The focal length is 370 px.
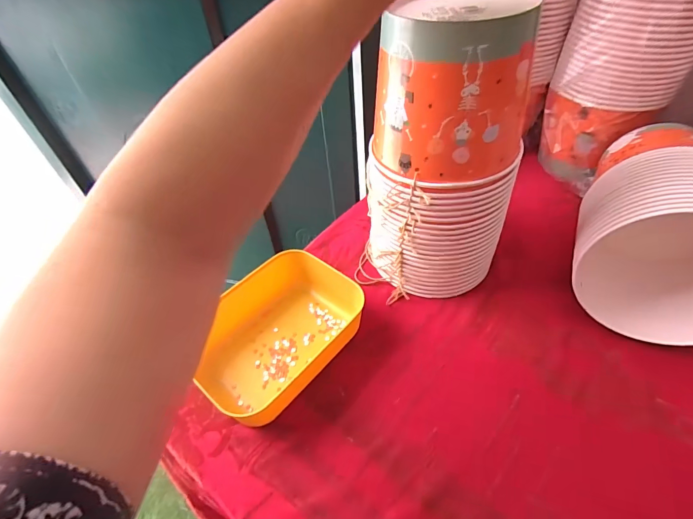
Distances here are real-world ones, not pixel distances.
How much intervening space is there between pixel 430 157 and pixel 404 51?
3.56 inches

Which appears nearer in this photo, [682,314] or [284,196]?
[682,314]

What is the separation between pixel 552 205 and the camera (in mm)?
556

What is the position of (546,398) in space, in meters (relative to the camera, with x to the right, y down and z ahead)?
(0.207, 0.145, 0.377)

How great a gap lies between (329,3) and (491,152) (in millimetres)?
207

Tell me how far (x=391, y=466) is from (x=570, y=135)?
54.7 cm

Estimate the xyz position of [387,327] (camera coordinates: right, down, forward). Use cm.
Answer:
(5.0, 8.4, 45.3)

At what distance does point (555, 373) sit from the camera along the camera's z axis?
0.393 m

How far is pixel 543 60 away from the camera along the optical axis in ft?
1.838

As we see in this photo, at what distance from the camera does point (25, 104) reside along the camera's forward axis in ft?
2.562

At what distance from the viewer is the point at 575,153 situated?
58.1 cm

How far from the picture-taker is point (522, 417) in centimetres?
36.7

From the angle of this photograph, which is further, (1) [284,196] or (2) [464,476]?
(1) [284,196]

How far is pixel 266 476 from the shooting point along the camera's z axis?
347 millimetres

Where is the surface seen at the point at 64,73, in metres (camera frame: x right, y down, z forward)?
(-0.525, -0.345, 0.681)

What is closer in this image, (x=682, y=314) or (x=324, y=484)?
(x=324, y=484)

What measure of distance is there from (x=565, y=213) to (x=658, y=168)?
0.567 feet

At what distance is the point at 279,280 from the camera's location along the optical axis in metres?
0.470

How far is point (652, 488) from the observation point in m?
0.318

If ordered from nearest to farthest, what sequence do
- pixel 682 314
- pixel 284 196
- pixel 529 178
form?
1. pixel 682 314
2. pixel 529 178
3. pixel 284 196

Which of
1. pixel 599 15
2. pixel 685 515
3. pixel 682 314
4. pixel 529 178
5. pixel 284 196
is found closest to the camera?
pixel 685 515

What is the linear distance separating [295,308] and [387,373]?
0.476 feet

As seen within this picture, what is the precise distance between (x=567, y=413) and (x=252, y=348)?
348 millimetres
